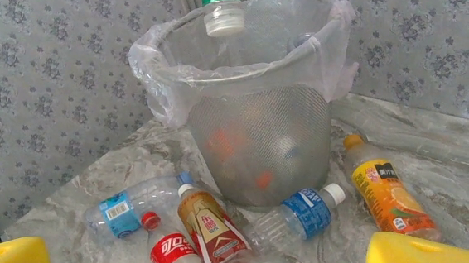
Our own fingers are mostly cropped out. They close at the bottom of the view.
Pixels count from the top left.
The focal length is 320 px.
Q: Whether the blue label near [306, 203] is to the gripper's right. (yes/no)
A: yes
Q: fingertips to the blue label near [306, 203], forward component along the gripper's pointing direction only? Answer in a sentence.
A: Moving straight along its axis, the tool tip reaches the level of the blue label near [306, 203] after 0.297 m.
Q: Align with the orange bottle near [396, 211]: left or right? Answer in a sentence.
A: To center on the orange bottle near [396, 211], the arm must translate right.
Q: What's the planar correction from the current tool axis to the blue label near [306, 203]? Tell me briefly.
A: Move 0.143 m right and 0.217 m down.
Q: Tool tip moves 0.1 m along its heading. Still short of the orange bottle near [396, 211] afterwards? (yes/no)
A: yes
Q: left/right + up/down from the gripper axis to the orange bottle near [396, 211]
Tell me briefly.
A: You'd move 0.247 m right and 0.201 m down.
